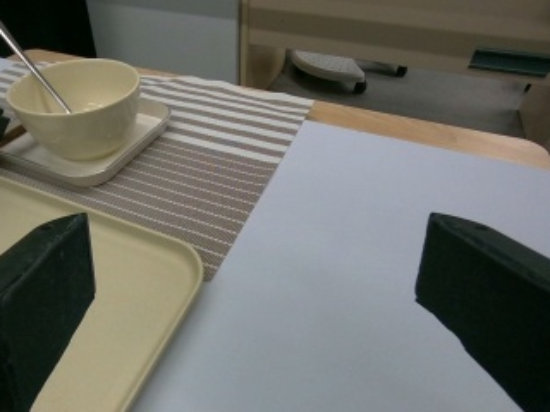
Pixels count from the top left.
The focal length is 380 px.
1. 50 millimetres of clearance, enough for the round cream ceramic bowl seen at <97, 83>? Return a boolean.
false
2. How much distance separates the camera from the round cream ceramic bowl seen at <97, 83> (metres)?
0.396 metres
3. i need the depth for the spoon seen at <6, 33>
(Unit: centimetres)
36.5 centimetres
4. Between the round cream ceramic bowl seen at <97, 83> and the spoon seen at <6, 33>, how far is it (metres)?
0.095 metres
